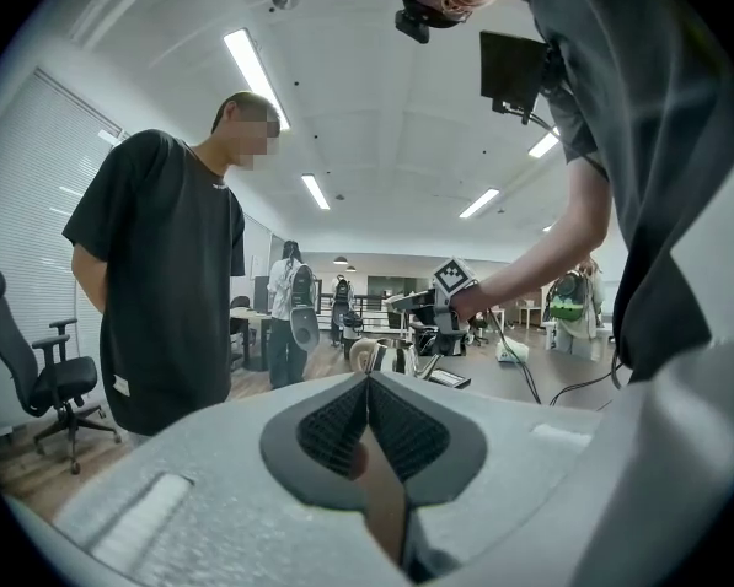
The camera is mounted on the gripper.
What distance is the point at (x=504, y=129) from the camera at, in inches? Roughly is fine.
Roughly 72 in.
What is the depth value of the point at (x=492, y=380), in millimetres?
The point at (x=492, y=380) sits about 567 mm away.
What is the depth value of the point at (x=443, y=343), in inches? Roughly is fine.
Close to 71 in.
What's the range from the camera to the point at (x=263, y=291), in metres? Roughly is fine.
2.20 m, roughly.
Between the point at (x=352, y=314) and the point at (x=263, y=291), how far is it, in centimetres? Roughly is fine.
Close to 187 cm.
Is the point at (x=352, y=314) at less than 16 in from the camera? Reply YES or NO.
NO
